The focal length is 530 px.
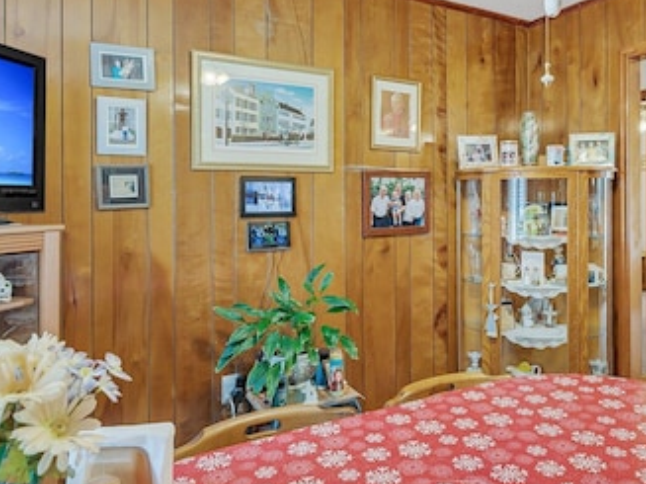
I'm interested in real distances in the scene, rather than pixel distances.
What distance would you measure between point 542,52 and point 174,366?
8.96ft

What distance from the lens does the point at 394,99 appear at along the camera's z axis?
2835 millimetres

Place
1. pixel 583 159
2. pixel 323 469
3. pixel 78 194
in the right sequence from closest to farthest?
pixel 323 469 → pixel 78 194 → pixel 583 159

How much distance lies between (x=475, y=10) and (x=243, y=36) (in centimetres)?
144

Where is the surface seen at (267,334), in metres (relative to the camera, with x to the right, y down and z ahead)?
(-0.21, 0.40, 2.40)

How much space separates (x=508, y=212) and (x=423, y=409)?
163 centimetres

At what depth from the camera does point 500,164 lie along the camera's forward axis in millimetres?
2842

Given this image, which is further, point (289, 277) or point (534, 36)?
point (534, 36)

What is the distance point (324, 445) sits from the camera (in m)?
1.31

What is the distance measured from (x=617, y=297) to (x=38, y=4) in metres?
3.03

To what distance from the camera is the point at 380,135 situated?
2810 mm

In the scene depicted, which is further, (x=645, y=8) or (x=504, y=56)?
(x=504, y=56)

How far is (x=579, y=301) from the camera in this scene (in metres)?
2.61

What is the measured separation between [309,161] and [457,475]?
1791 millimetres

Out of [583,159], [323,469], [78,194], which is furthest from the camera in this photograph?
[583,159]

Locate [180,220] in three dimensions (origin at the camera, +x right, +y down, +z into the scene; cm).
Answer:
(-59, -10, 243)

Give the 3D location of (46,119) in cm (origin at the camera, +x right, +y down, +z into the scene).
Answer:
(-102, -48, 216)

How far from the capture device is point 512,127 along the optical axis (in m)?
3.21

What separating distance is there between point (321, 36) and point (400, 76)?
0.50 meters

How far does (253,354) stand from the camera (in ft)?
8.48

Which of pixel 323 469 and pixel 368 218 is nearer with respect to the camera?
pixel 323 469

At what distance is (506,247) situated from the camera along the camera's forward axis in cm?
280

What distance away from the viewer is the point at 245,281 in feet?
8.39
